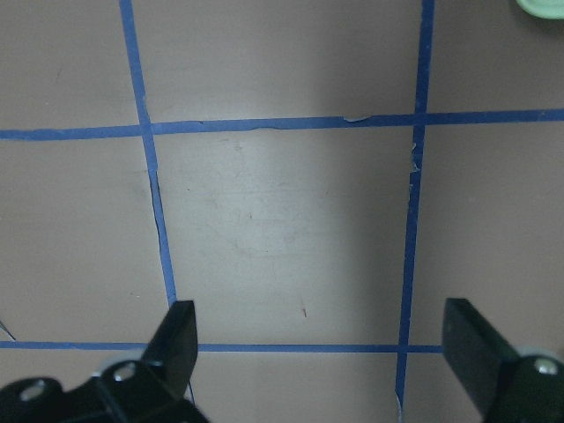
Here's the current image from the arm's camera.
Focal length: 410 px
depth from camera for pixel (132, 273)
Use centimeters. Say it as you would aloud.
Forty-two centimetres.
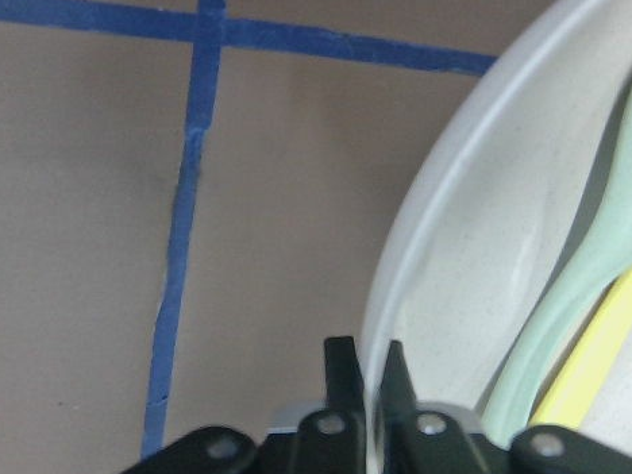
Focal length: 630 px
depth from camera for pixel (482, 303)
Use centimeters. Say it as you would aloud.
Eighteen centimetres.
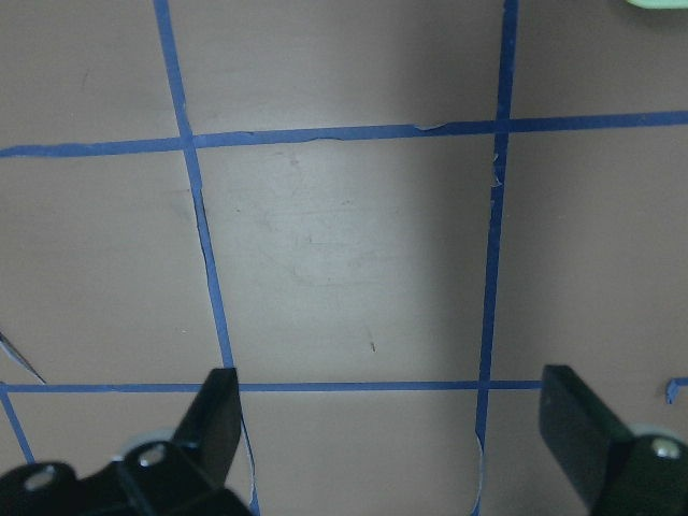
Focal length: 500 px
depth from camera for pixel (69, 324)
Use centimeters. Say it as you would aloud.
Forty-seven centimetres.
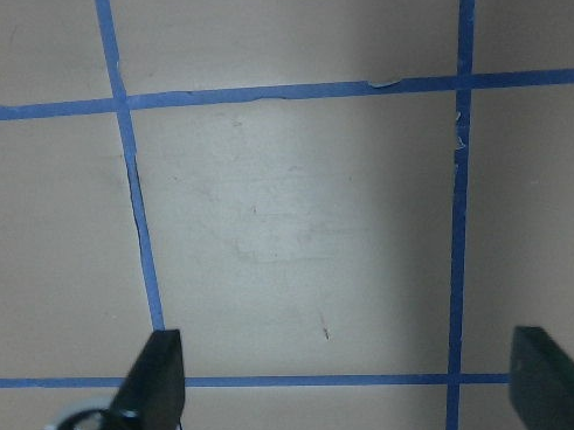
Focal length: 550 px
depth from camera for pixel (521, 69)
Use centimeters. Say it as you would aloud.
Thirty-six centimetres.
